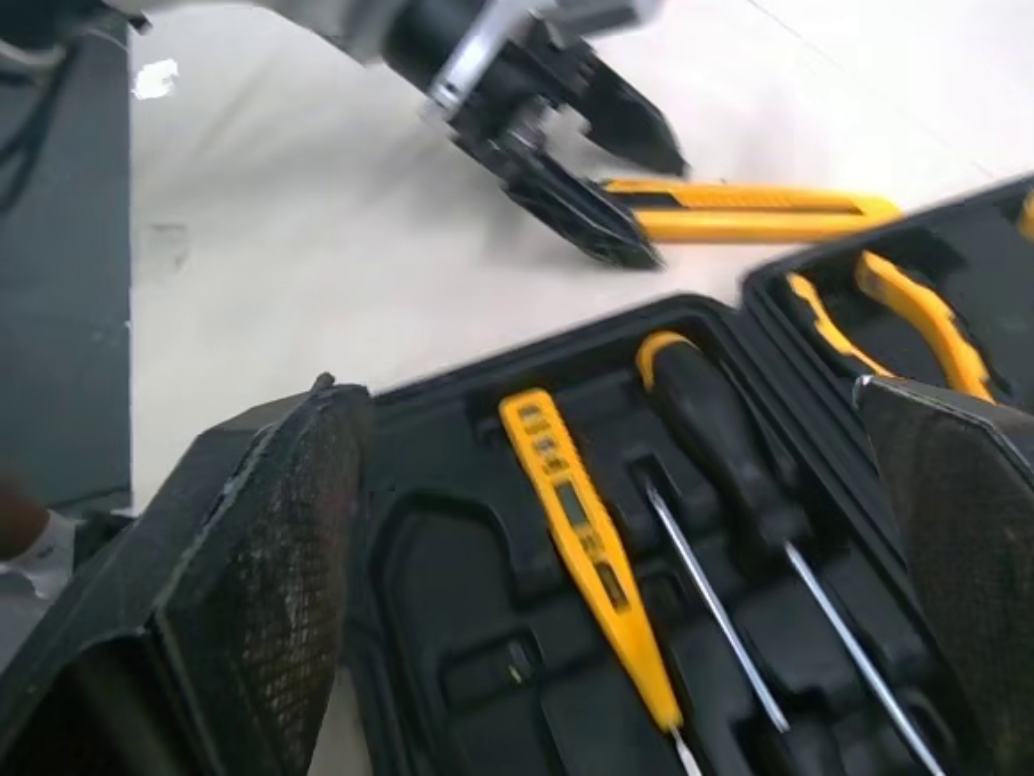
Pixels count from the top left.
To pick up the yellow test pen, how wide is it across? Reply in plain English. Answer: The true width of the yellow test pen is 16 mm.
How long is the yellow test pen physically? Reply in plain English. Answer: The estimate for the length of the yellow test pen is 111 mm.
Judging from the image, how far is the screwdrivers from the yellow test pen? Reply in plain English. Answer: The distance separating the screwdrivers and the yellow test pen is roughly 53 mm.
